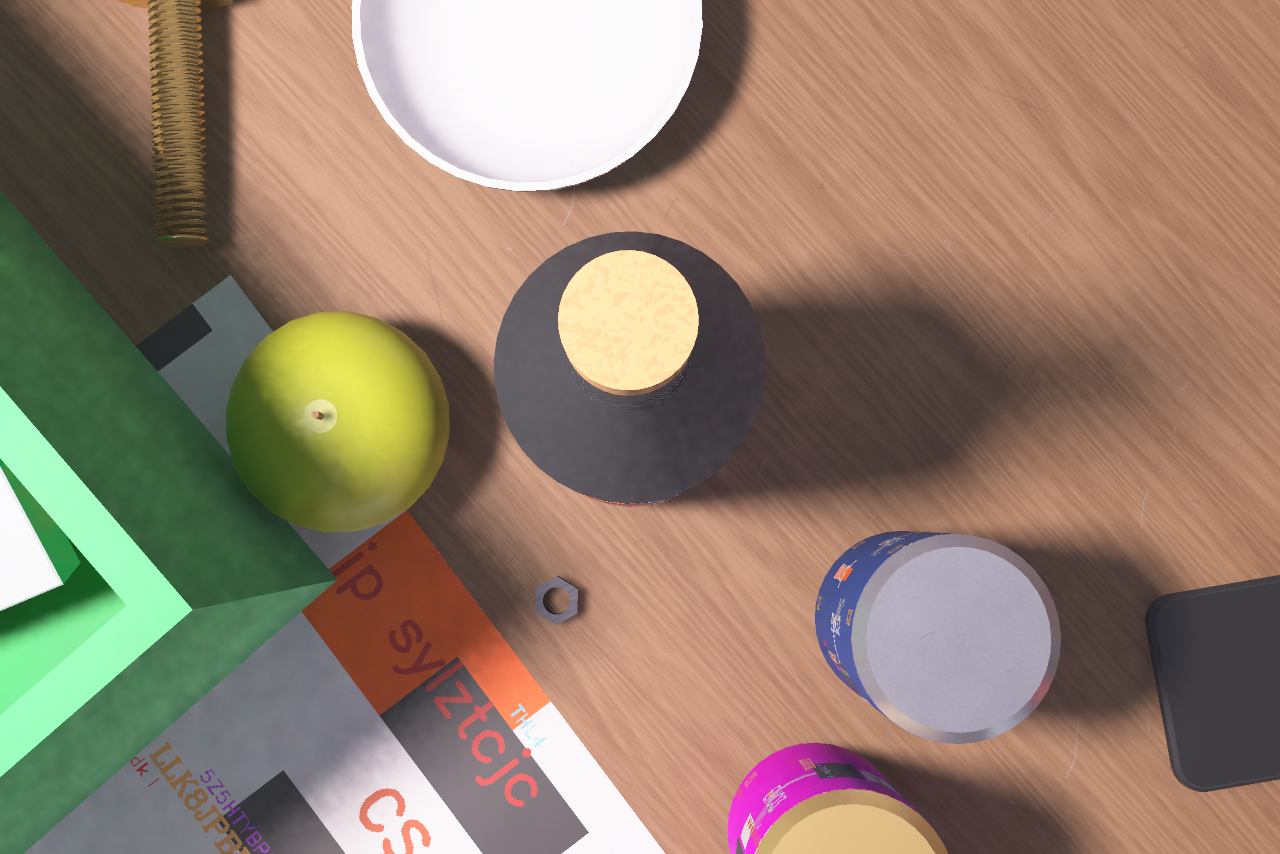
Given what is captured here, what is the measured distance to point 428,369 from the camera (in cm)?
62.6

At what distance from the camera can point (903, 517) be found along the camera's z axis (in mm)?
672

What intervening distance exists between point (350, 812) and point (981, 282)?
0.316 m

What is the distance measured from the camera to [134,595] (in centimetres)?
45.0

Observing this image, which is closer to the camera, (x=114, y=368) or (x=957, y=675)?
(x=957, y=675)

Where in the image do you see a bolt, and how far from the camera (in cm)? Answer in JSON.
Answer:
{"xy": [178, 118], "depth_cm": 64.9}

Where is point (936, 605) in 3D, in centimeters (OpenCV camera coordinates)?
(9.3, 5.6, 54.9)

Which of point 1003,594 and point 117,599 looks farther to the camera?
point 117,599

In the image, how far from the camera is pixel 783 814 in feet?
1.803

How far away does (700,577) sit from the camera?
0.671m

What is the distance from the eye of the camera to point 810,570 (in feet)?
2.201

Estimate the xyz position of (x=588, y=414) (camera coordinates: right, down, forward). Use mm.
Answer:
(-13, -3, 444)

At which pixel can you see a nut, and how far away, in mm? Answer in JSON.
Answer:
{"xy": [549, 614], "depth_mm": 661}

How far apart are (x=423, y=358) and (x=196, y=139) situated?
123 millimetres

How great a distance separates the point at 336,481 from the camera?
60.3 cm

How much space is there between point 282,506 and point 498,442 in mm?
94

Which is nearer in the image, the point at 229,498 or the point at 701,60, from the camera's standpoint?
the point at 229,498

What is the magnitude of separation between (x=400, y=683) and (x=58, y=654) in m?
0.130

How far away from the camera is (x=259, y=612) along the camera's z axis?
1.864 feet
